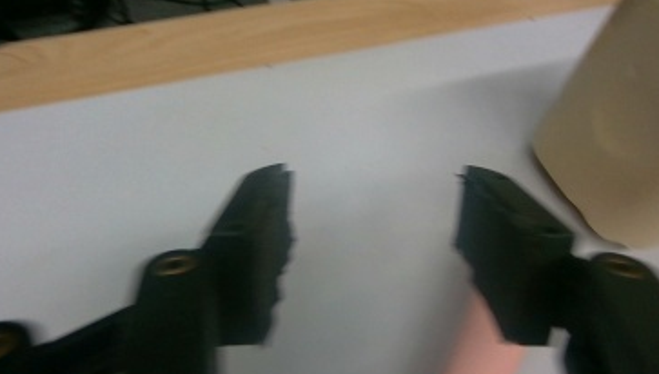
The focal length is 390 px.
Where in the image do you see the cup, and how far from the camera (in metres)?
(643,118), 0.148 metres

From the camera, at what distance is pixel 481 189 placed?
0.092 metres

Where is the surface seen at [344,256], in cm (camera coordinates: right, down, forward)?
(0.7, 3.3, 18.7)

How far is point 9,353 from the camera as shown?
5.6 cm

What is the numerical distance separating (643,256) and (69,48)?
38.7 cm

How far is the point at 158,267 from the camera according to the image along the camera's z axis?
0.231 ft

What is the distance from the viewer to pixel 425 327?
17.0cm

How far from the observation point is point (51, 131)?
8.83 inches

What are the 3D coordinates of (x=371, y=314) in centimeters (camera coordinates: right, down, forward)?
(1.8, 5.6, 17.3)

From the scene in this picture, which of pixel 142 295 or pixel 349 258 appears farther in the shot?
pixel 349 258

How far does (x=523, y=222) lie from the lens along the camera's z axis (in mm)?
77

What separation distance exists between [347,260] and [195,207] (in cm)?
8.1

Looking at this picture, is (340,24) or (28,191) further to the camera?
(340,24)

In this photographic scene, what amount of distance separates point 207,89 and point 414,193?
14.1 centimetres

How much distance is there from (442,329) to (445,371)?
1.17 inches

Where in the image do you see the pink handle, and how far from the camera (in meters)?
(481,367), 0.137 meters

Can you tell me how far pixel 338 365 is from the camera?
0.531ft

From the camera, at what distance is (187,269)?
0.230 feet

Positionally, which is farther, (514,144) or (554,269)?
(514,144)
